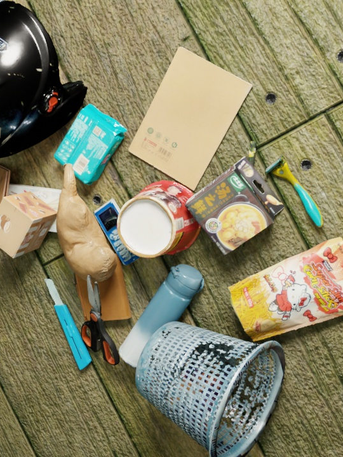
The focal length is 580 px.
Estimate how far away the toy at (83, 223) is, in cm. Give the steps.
Edge pixels: (63, 173), (113, 274)
Actual span parallel to the image plane ≈ 21.0 cm
Span in pixels = √((113 − 63)² + (274 − 173)²) = 113 px
Distance from the camera = focal length × actual span ÷ span in pixels = 580 × 21.0 ÷ 113 = 107.8 cm
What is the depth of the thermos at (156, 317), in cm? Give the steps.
Edge pixels: (193, 267), (129, 365)
Actual span parallel to the image plane ≈ 21.9 cm
Span in pixels = √((193 − 129)² + (365 − 267)²) = 117 px
Distance from the camera = focal length × actual span ÷ span in pixels = 580 × 21.9 ÷ 117 = 108.6 cm
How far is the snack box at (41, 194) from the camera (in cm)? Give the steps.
Edge pixels: (7, 193), (59, 199)
Actual span parallel to the image plane ≈ 10.5 cm
Span in pixels = √((59 − 7)² + (199 − 193)²) = 52 px
Distance from the camera = focal length × actual span ÷ span in pixels = 580 × 10.5 ÷ 52 = 117.1 cm
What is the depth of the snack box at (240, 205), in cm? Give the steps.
Edge pixels: (204, 230), (266, 182)
Actual span parallel to the image plane ≈ 13.3 cm
Span in pixels = √((266 − 204)² + (230 − 182)²) = 78 px
Distance from the camera = focal length × actual span ÷ span in pixels = 580 × 13.3 ÷ 78 = 98.9 cm
